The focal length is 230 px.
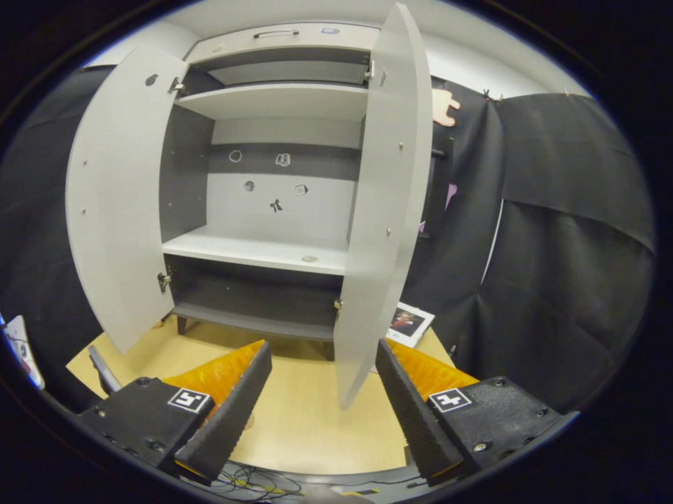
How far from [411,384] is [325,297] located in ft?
2.018

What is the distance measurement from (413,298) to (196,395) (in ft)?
3.799

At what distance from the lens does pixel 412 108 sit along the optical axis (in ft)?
0.522

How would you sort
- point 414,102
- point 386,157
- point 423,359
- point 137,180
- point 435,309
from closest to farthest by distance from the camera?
1. point 423,359
2. point 414,102
3. point 386,157
4. point 137,180
5. point 435,309

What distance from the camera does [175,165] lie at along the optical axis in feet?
1.349

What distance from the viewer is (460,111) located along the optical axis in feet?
2.567

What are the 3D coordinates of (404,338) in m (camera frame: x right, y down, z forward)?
(0.207, 0.290, 0.604)

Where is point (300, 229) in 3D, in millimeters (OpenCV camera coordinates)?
(-104, -73, 639)

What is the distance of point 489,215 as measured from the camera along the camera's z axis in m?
0.914

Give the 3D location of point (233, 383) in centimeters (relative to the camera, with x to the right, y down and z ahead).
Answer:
(-5.0, 7.5, 8.5)

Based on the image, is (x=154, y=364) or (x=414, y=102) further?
(x=154, y=364)

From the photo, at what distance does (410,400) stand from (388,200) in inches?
8.19

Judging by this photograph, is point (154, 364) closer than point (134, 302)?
No

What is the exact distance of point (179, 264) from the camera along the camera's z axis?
50.1cm

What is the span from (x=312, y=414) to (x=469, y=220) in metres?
1.074

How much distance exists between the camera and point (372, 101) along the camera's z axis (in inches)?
12.57

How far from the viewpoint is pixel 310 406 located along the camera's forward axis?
0.404m

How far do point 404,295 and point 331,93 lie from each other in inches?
40.60

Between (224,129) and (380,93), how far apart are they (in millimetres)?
503

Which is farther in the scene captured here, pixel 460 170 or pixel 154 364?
pixel 460 170

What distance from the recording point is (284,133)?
1.788ft

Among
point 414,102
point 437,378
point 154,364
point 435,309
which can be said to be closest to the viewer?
point 437,378

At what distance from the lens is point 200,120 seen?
442mm
